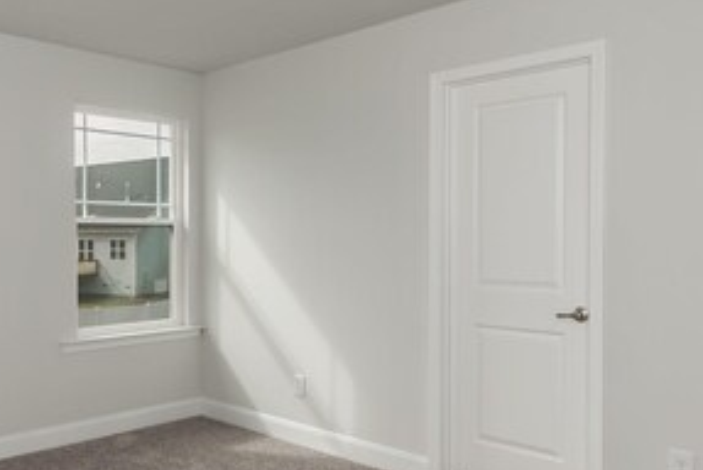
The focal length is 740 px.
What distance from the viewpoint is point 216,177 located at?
16.5 ft

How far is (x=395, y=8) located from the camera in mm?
3882

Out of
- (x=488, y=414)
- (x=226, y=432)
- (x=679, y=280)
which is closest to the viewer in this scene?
(x=679, y=280)

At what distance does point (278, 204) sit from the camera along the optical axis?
465cm

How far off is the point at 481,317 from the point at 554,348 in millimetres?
394

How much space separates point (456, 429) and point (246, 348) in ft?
5.07

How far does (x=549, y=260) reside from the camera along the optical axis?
3.62 meters

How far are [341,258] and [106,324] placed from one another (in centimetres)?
164

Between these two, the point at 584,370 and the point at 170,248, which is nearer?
the point at 584,370

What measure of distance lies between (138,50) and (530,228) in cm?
253

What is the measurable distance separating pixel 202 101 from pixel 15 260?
1.80 metres

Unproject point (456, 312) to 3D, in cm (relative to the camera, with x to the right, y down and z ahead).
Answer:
(51, 40, 392)

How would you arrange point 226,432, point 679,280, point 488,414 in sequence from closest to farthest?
point 679,280, point 488,414, point 226,432

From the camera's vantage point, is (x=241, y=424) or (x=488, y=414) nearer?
(x=488, y=414)

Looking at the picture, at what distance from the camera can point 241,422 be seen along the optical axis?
481cm

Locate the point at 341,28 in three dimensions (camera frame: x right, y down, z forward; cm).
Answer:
(-8, -115, 419)

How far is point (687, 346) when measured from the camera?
318 centimetres

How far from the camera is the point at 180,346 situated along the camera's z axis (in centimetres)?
496

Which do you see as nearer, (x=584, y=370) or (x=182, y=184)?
(x=584, y=370)

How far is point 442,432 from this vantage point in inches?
154

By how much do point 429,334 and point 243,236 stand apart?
1.54 m

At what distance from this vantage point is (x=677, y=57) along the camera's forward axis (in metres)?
3.21

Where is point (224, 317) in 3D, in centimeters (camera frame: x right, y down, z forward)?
(-89, 57, 497)
